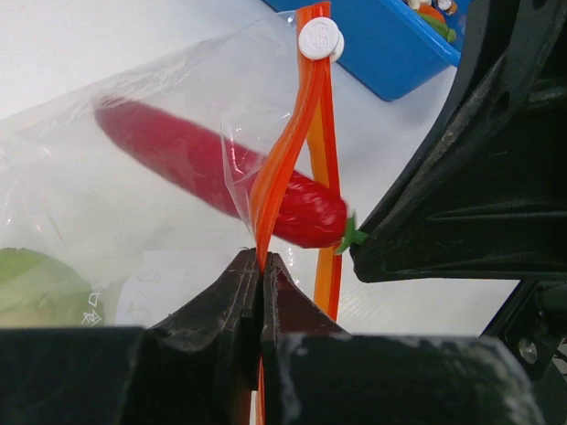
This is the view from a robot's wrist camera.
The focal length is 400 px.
real distance the spot at (232, 271) to the spot at (176, 333):
4 centimetres.
real distance the spot at (71, 15) to the spot at (551, 95):
44 centimetres.
real distance the spot at (242, 330) to the spot at (98, 133):
33 centimetres.
lens-to-spot at (232, 271) distance:
12 centimetres.
camera proximity the spot at (551, 95) vs the spot at (71, 15):
The spot at (551, 95).
the spot at (242, 330) depth estimate:
9 centimetres.
depth to the spot at (205, 304):
9 centimetres.
distance from camera to the spot at (176, 333):
7 centimetres.
